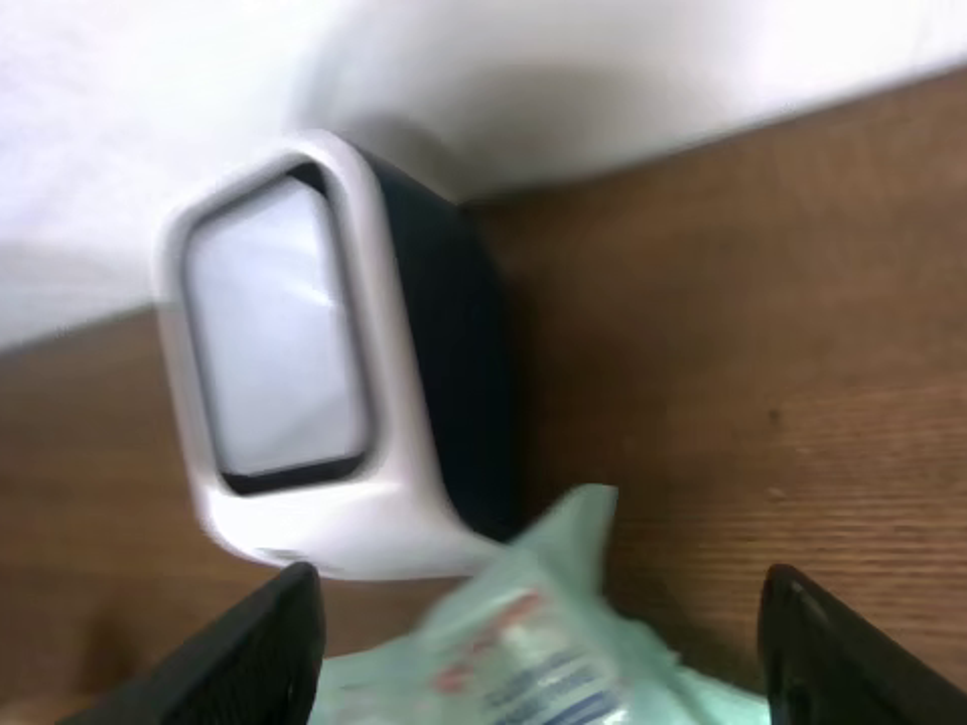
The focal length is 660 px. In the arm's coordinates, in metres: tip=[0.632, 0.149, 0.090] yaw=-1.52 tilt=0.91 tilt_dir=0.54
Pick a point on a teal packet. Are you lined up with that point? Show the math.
Teal packet: at (567, 673)
Spot straight below the gripper: (718, 598)
Gap right in the image ≈ -0.029 m
Gap up in the image ≈ -0.017 m
Image right, in the arm's axes = (cos(yaw), sin(yaw)) = (cos(-1.52), sin(-1.52)) = (0.051, -0.999)
Image up, in the arm's axes = (-sin(yaw), cos(yaw)) = (0.999, 0.051)
Move = gap right × image right + gap up × image up = -0.029 × (0.051, -0.999) + (-0.017) × (0.999, 0.051) = (-0.018, 0.028) m
Target = tip + move = (0.632, 0.149) + (-0.018, 0.028) = (0.614, 0.177) m
Length of the move = √((-0.018)² + 0.028²) = 0.033 m
Lined up (within 0.02 m)? 0.033 ≥ 0.02, so no
